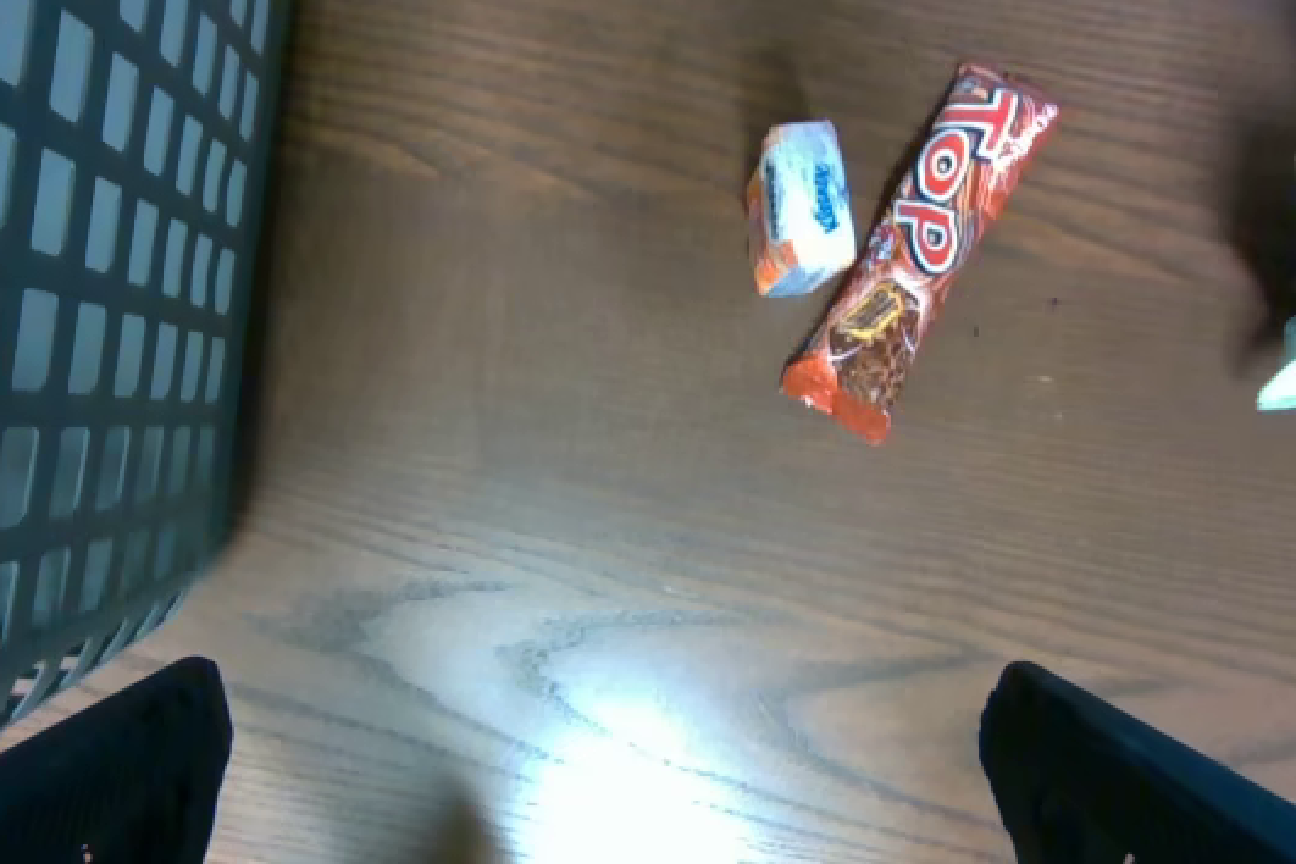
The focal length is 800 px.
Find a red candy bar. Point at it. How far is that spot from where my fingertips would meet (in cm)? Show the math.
Where the fingertips would meet: at (592, 707), depth ≈ 9.5 cm
Red candy bar: at (845, 374), depth ≈ 34.0 cm
Forward = object depth − fingertip depth = 34.0 − 9.5 = 24.5 cm
Right of the fingertips ≈ 10.6 cm
Down from the fingertips ≈ -5.6 cm
Straight-line distance = √(forward² + right² + down²) = √(24.5² + 10.6² + (-5.6)²) = 27.3 cm
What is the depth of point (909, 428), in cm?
35.9
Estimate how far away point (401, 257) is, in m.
0.369
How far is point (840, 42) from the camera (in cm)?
36.3
